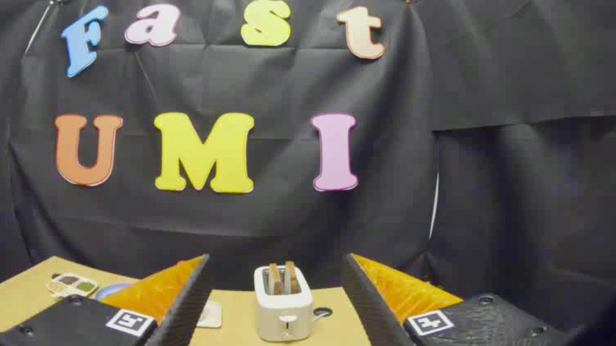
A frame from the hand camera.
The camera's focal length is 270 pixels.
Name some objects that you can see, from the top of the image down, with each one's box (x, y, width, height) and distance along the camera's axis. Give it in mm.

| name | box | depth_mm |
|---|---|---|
| purple letter | [125, 4, 55, 42] | 872 |
| blue letter | [62, 5, 47, 72] | 820 |
| orange letter | [336, 6, 49, 53] | 960 |
| yellow letter | [154, 113, 100, 80] | 881 |
| purple letter | [312, 113, 47, 78] | 897 |
| orange letter | [54, 114, 69, 73] | 797 |
| white toaster | [254, 266, 59, 76] | 432 |

